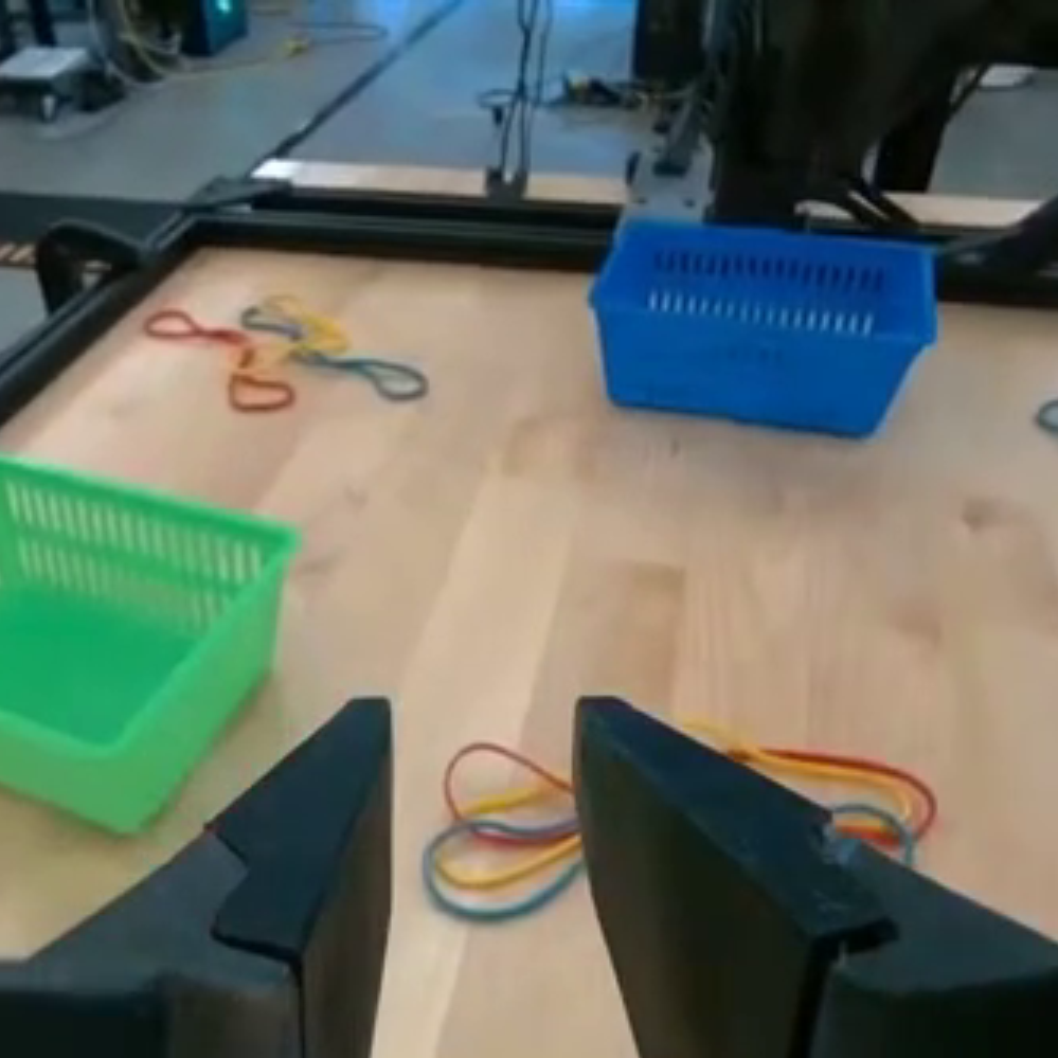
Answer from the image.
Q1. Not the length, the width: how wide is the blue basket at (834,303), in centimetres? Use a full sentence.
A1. The real-world width of the blue basket at (834,303) is close to 14.3 cm.

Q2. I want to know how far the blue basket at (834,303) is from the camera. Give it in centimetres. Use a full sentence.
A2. The blue basket at (834,303) is at a depth of 54.0 cm.

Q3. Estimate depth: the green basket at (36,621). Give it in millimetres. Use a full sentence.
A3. The range from the camera to the green basket at (36,621) is 409 mm.

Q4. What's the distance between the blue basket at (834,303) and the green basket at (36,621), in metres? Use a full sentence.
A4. The actual distance between the blue basket at (834,303) and the green basket at (36,621) is close to 0.429 m.

